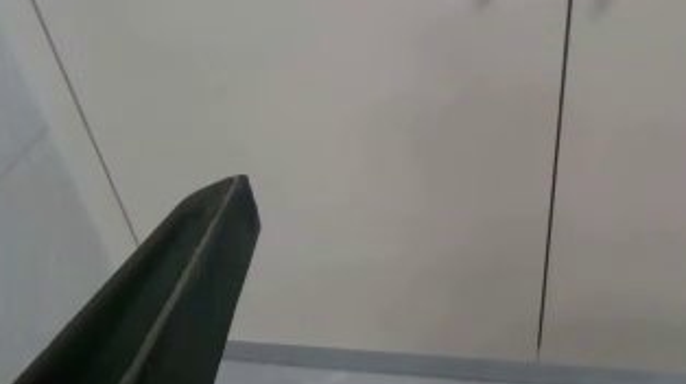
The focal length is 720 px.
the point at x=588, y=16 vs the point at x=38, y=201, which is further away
point at x=38, y=201
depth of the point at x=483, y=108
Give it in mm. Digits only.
531
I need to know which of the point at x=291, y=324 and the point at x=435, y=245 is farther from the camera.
point at x=291, y=324
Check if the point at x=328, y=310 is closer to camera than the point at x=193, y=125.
no
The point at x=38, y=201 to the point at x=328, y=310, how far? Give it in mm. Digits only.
273
